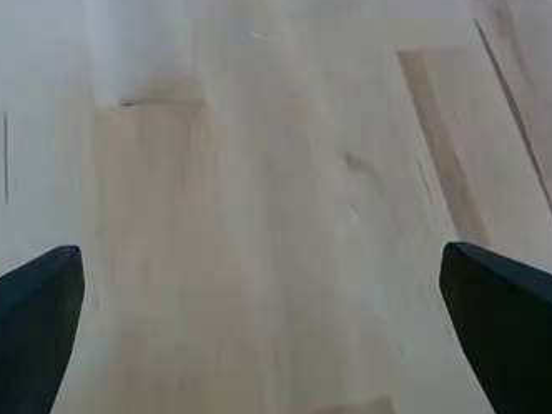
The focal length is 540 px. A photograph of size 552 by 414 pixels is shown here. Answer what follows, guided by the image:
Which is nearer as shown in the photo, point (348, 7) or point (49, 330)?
point (49, 330)

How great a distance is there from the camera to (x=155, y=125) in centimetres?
20.8

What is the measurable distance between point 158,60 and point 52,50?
0.140 feet

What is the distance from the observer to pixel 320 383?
0.190 metres

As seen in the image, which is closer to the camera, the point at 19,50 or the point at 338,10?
the point at 19,50

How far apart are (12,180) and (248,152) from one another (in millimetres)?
89

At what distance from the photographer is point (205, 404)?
0.180 meters

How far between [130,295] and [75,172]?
1.98 inches

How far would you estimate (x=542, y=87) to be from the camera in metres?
0.252

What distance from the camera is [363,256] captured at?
208mm

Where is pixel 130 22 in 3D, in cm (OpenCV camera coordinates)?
(-6.1, -7.7, 22.0)

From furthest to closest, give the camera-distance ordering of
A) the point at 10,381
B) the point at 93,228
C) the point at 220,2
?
the point at 220,2
the point at 93,228
the point at 10,381

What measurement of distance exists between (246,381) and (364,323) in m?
0.047

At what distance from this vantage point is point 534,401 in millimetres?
88

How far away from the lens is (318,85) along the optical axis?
229 mm

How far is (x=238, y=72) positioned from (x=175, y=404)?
0.426 feet

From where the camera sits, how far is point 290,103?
0.223 m

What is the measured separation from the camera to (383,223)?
0.215 meters

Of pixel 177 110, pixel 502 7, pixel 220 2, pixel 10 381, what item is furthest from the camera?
pixel 502 7

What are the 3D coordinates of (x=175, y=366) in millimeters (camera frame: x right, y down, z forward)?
(-34, 53, 182)

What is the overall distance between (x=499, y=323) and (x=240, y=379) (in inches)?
4.33

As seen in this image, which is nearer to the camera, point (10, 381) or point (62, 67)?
point (10, 381)

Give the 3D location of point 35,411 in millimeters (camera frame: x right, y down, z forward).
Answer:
(-38, 33, 84)
